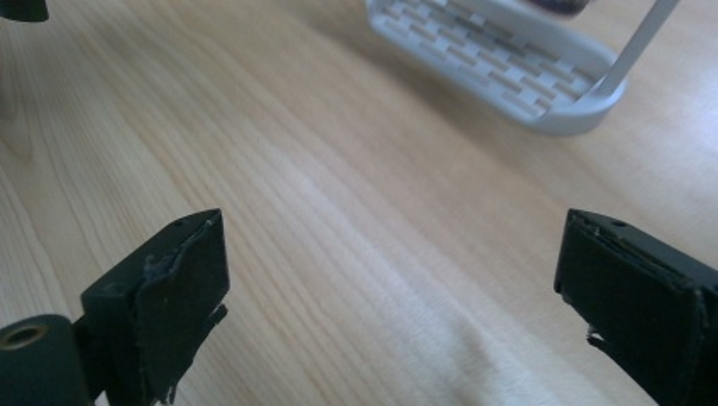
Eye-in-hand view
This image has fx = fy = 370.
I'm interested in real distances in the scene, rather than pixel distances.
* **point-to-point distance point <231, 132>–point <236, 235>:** 66 millimetres
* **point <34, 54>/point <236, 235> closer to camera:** point <236, 235>
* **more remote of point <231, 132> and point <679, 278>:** point <231, 132>
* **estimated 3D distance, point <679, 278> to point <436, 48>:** 198 millimetres
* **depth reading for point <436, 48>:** 228 millimetres
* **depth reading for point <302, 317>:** 155 millimetres
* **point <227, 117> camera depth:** 214 millimetres
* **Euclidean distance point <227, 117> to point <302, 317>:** 126 millimetres
